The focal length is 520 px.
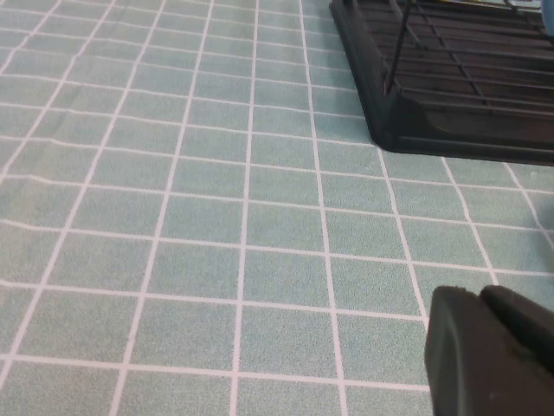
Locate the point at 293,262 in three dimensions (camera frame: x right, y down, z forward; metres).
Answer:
(0.013, 0.027, 0.305)

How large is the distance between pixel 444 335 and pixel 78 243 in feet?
0.804

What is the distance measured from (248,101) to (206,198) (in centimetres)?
13.0

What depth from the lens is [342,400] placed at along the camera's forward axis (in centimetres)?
24.0

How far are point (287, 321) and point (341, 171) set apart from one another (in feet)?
0.469

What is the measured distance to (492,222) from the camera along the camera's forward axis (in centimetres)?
34.8

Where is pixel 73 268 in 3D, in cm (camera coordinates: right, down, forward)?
(-10.8, 2.9, 28.7)

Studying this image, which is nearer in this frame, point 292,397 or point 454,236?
point 292,397

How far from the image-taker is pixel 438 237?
1.092ft

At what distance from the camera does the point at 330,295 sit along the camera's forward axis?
0.945 feet

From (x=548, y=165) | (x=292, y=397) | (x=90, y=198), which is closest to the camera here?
(x=292, y=397)

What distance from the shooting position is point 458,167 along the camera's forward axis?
0.395m

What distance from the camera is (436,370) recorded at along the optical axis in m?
0.110

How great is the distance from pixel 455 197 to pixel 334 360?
0.552 feet

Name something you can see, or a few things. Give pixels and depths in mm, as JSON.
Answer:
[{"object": "rack", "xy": [450, 113], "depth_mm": 386}]

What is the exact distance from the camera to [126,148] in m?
0.371

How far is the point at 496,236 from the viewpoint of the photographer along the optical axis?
13.33 inches

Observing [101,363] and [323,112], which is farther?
[323,112]
